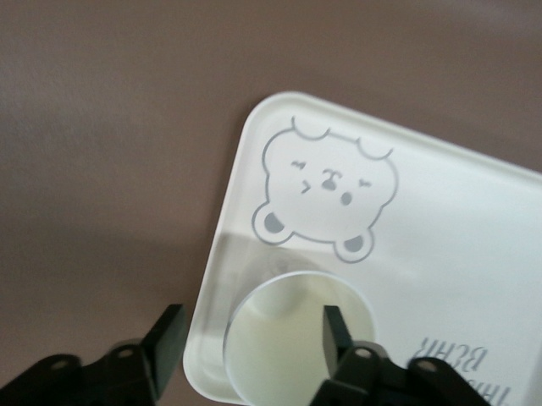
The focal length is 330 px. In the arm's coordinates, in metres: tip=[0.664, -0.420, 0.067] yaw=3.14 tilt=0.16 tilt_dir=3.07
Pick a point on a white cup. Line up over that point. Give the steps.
White cup: pixel (273, 351)
Going straight down, the gripper lands at: (245, 296)
Gap right in the image ≈ 0.015 m
Gap up in the image ≈ -0.031 m
Image right, in the arm's axes = (cos(yaw), sin(yaw)) = (cos(3.14), sin(3.14)) = (-1.000, 0.002)
Image up, in the arm's axes = (-sin(yaw), cos(yaw)) = (-0.002, -1.000)
Move = gap right × image right + gap up × image up = 0.015 × (-1.000, 0.002) + (-0.031) × (-0.002, -1.000) = (-0.015, 0.031) m
New position = tip + move = (0.664, -0.420) + (-0.015, 0.031) = (0.649, -0.389) m
Length of the move = √((-0.015)² + 0.031²) = 0.034 m
Lined up to begin with (within 0.02 m)? 0.034 ≥ 0.02, so no
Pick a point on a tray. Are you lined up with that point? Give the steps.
Tray: pixel (428, 223)
Going straight down, the gripper lands at: (245, 296)
Gap right in the image ≈ 0.141 m
Gap up in the image ≈ 0.037 m
Image right, in the arm's axes = (cos(yaw), sin(yaw)) = (cos(3.14), sin(3.14)) = (-1.000, 0.002)
Image up, in the arm's axes = (-sin(yaw), cos(yaw)) = (-0.002, -1.000)
Move = gap right × image right + gap up × image up = 0.141 × (-1.000, 0.002) + 0.037 × (-0.002, -1.000) = (-0.141, -0.037) m
New position = tip + move = (0.664, -0.420) + (-0.141, -0.037) = (0.523, -0.457) m
Length of the move = √((-0.141)² + (-0.037)²) = 0.146 m
Lined up (within 0.02 m)? 0.146 ≥ 0.02, so no
